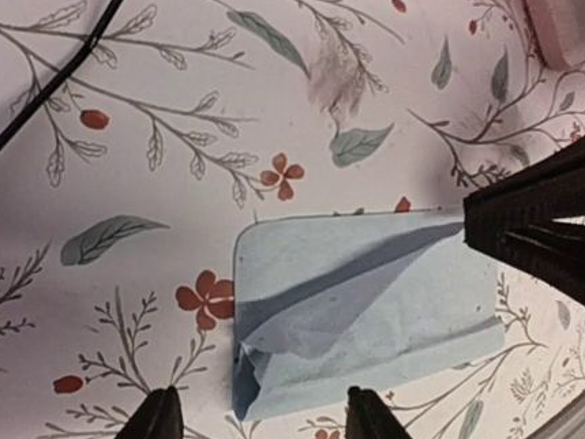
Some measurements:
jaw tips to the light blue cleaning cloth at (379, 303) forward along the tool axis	6.8 cm.
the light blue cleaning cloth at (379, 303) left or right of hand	Right.
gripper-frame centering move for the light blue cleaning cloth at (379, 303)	Right 4.4 cm; down 2.9 cm.
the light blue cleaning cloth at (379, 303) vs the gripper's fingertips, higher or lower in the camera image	Higher.
